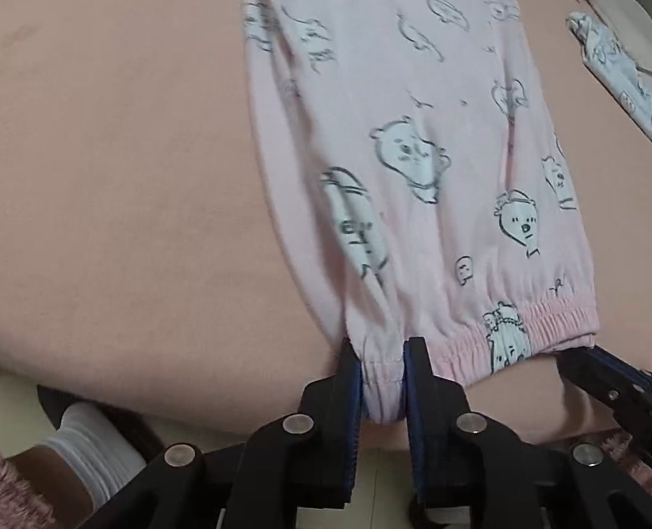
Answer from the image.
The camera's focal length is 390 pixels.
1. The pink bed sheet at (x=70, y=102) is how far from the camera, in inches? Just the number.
4.8
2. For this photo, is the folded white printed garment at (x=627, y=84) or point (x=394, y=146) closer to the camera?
point (x=394, y=146)
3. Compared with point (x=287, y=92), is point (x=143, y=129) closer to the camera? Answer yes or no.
Yes
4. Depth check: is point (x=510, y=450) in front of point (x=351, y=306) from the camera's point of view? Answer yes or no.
Yes
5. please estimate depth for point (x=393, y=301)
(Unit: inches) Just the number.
5.1
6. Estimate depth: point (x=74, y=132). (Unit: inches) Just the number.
4.7
